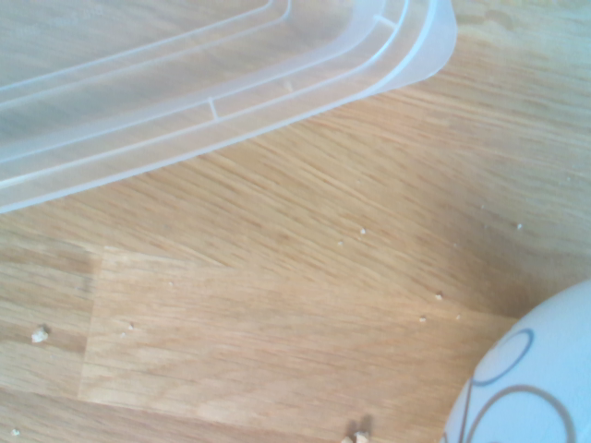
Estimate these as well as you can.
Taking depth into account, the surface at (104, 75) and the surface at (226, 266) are 7.3 cm apart.
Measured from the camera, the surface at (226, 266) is 18.6 cm away.
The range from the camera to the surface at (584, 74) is 19.1 cm.
